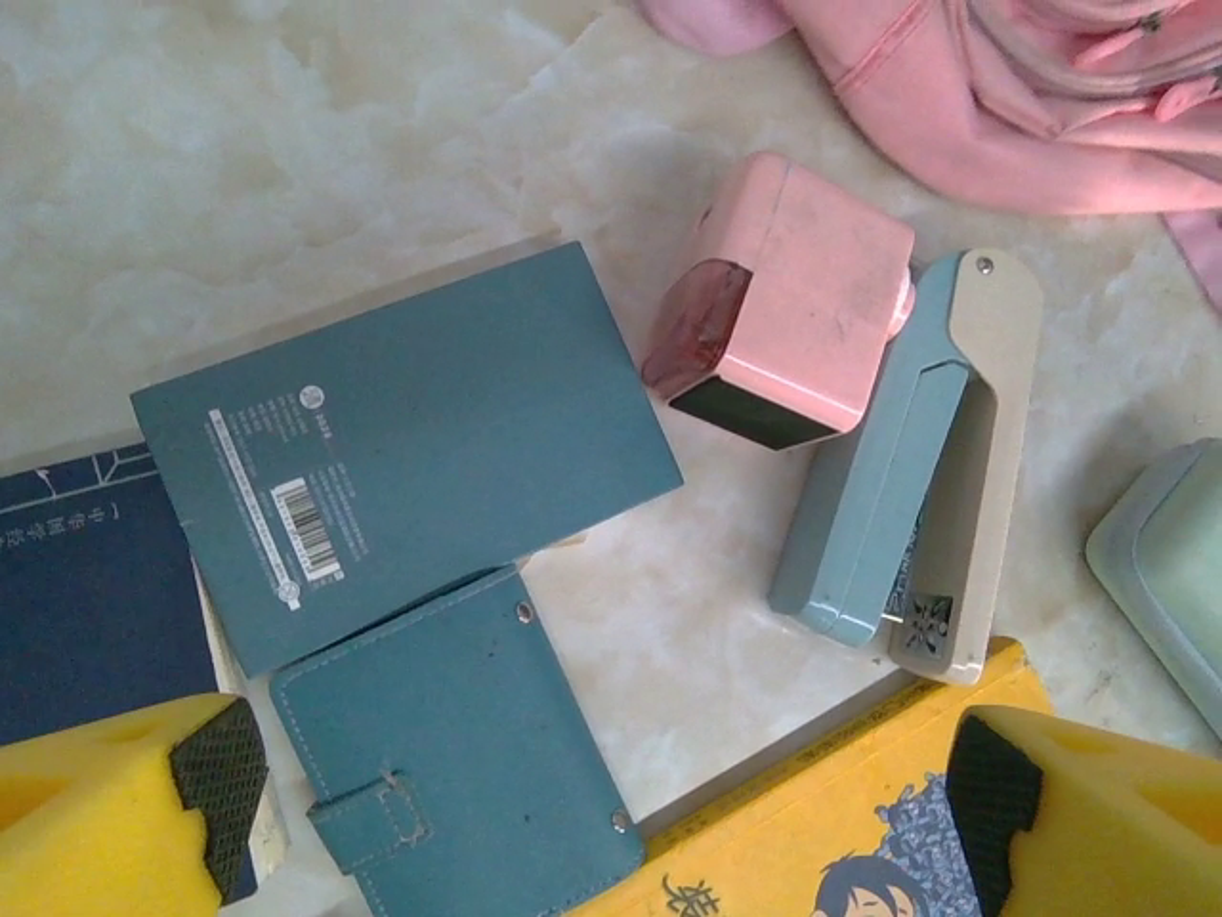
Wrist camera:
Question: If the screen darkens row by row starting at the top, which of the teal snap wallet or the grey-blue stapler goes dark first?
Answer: The grey-blue stapler

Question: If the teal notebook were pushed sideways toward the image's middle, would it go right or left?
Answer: Right

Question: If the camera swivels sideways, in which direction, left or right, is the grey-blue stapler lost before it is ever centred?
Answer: Left

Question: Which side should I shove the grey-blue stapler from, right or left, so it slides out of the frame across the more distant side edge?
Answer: Right

